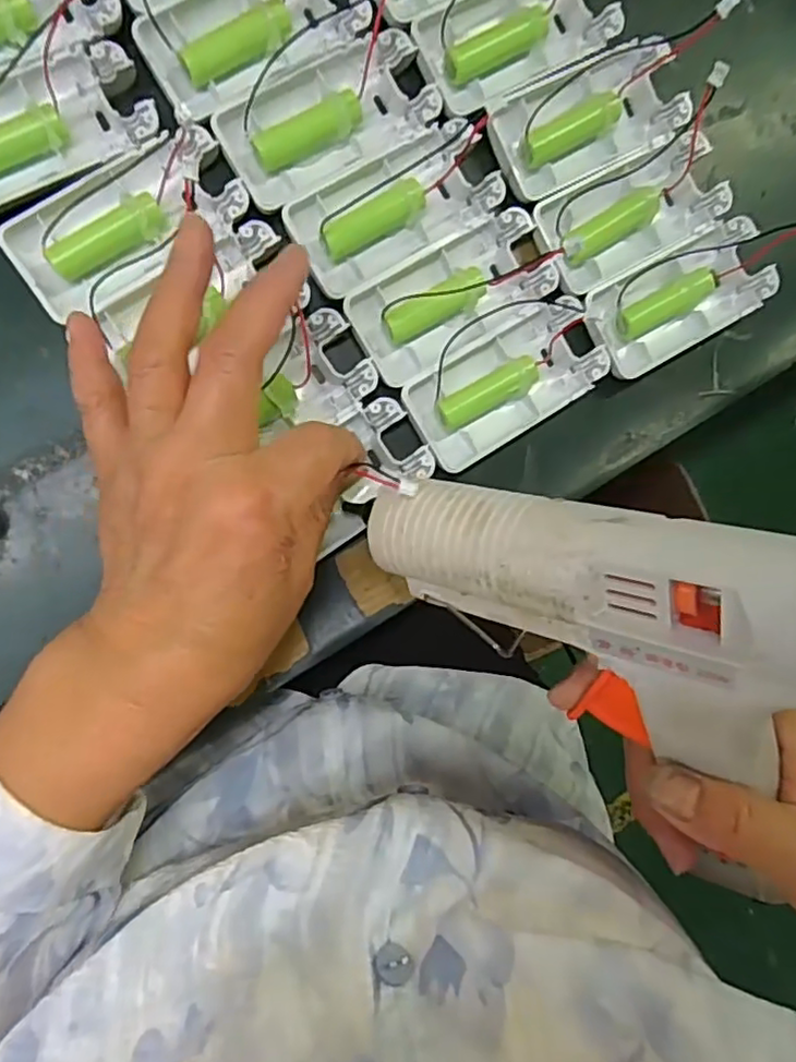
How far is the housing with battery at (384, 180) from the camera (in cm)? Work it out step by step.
Edge pixels: (314, 279), (500, 175)
Actual size ≈ 9.4 cm
Apparent size = √((500 − 314)² + (279 − 175)²) = 213 px
Focal length ≈ 680 px
Depth = focal length × actual size / apparent size = 680 × 9.4 / 213 = 30.0 cm
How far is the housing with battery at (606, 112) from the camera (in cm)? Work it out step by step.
Edge pixels: (505, 176), (687, 93)
Actual size ≈ 9.1 cm
Apparent size = √((687 − 505)² + (176 − 93)²) = 200 px
Depth = focal length × actual size / apparent size = 680 × 9.1 / 200 = 30.9 cm
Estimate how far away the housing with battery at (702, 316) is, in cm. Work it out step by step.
Edge pixels: (609, 358), (776, 266)
Actual size ≈ 9.0 cm
Apparent size = √((776 − 609)² + (358 − 266)²) = 191 px
Depth = focal length × actual size / apparent size = 680 × 9.0 / 191 = 32.0 cm
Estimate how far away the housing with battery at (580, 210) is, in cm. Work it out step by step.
Edge pixels: (557, 267), (727, 183)
Actual size ≈ 8.7 cm
Apparent size = √((727 − 557)² + (267 − 183)²) = 190 px
Depth = focal length × actual size / apparent size = 680 × 8.7 / 190 = 31.1 cm
